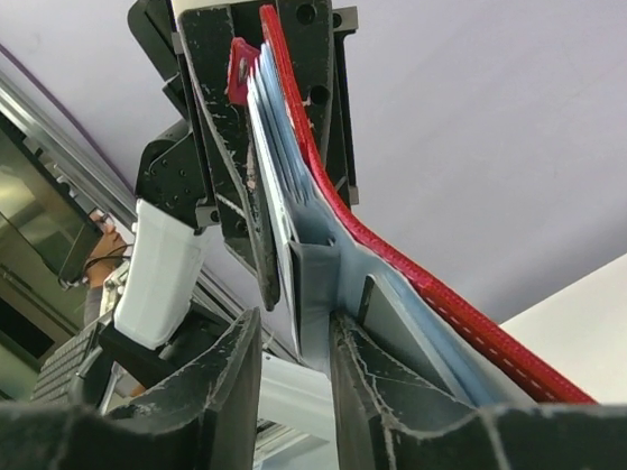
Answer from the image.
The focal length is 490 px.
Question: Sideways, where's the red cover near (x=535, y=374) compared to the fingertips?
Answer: About 4.9 cm to the right, I think.

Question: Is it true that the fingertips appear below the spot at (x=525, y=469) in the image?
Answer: No.

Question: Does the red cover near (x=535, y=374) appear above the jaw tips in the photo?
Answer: No.

